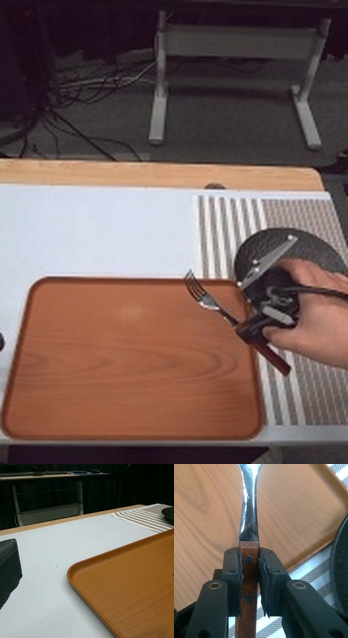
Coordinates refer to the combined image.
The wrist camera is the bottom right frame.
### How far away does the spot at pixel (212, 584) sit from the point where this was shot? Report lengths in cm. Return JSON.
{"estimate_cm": 7.0}

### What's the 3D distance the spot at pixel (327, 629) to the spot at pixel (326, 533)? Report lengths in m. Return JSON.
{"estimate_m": 0.170}

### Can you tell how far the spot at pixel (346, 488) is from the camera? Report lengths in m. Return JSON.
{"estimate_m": 0.198}

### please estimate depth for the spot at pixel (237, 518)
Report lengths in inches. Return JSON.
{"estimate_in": 7.9}

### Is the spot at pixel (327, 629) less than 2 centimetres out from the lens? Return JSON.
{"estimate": false}

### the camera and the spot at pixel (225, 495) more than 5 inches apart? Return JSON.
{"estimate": true}

